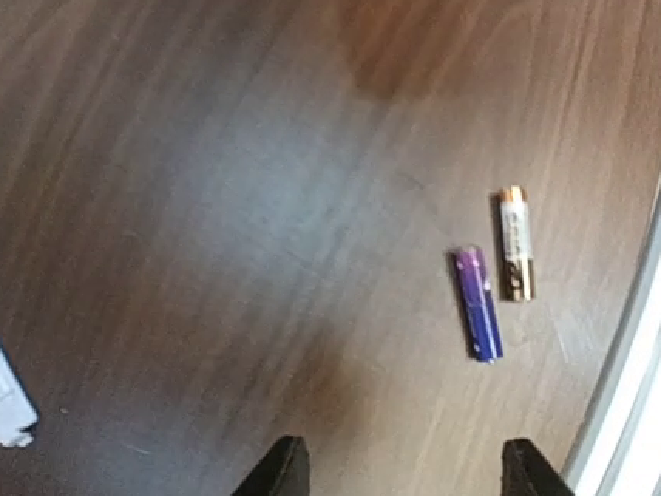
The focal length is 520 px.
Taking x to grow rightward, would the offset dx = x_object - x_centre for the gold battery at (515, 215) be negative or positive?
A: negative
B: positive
B
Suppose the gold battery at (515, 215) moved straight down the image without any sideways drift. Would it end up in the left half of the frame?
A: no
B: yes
A
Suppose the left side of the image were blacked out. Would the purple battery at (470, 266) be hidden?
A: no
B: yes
A
